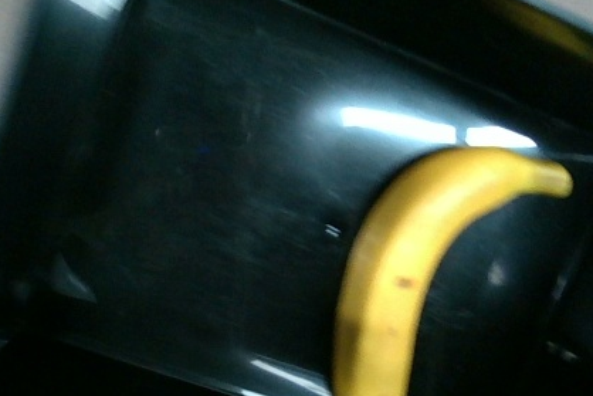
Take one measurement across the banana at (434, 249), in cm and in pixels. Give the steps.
Real size ≈ 16.2 cm
Endpoints: (332, 390), (507, 150)
Apparent size = √((507 − 332)² + (390 − 150)²) = 297 px
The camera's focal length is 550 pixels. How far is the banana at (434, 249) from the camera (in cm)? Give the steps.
Distance from the camera = focal length × real size / apparent size = 550 × 16.2 / 297 = 30.0 cm
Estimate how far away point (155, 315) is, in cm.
31.5
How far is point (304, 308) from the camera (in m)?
0.322
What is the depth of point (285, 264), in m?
0.317
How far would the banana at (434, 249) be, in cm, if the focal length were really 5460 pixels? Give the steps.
Distance from the camera = focal length × real size / apparent size = 5460 × 16.2 / 297 = 297.8 cm
